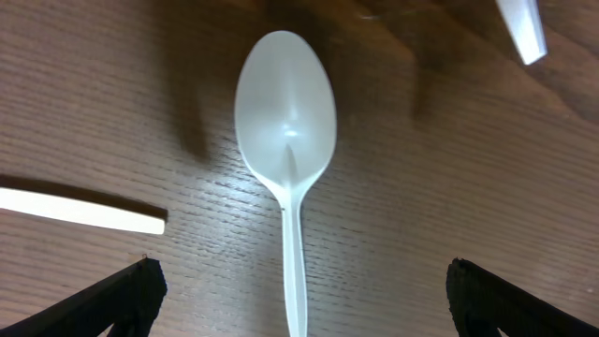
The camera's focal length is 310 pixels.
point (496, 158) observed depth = 5.3 in
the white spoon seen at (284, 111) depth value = 4.6 in
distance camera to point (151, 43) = 4.3 in
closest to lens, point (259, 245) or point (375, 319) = Point (259, 245)
